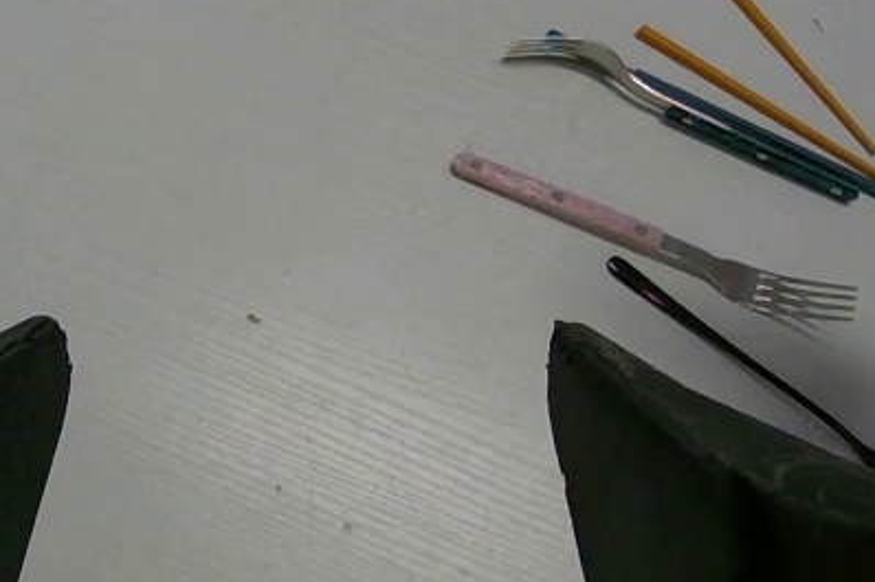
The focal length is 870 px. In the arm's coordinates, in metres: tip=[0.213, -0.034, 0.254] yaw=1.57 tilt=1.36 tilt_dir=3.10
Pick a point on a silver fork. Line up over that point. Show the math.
Silver fork: at (794, 299)
Going straight down, the gripper lands at: (235, 540)
Offset right in the picture ≈ 0.288 m
Offset up in the picture ≈ 0.126 m
Picture right, in the arm's axes = (cos(yaw), sin(yaw)) = (cos(1.57), sin(1.57)) = (0.001, 1.000)
Picture up, in the arm's axes = (-sin(yaw), cos(yaw)) = (-1.000, 0.001)
Move = offset right × picture right + offset up × picture up = 0.288 × (0.001, 1.000) + 0.126 × (-1.000, 0.001) = (-0.126, 0.288) m
Goal = tip + move = (0.213, -0.034) + (-0.126, 0.288) = (0.087, 0.254) m
Distance to move = √((-0.126)² + 0.288²) = 0.314 m
Already lined up (within 0.02 m)? 0.314 ≥ 0.02, so no
